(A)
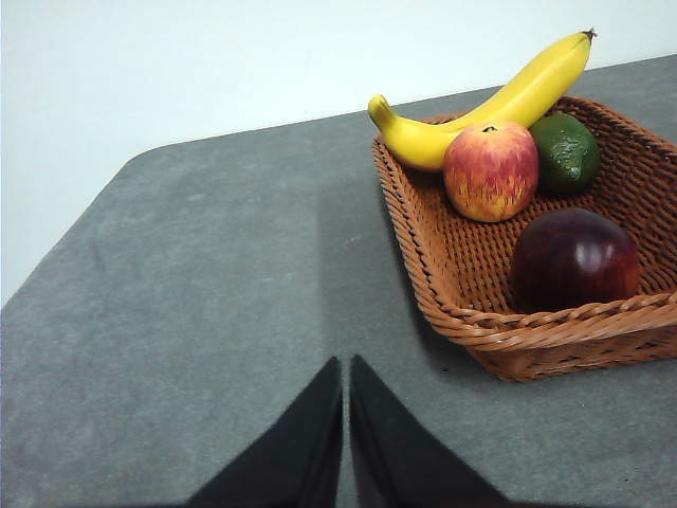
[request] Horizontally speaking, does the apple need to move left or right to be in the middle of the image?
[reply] left
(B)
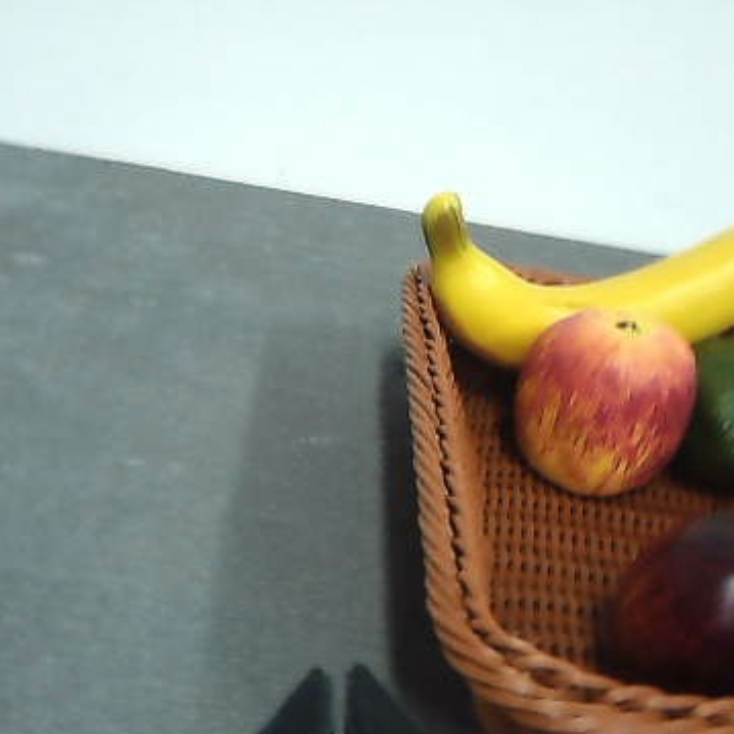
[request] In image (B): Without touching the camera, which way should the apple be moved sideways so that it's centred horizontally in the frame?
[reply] left
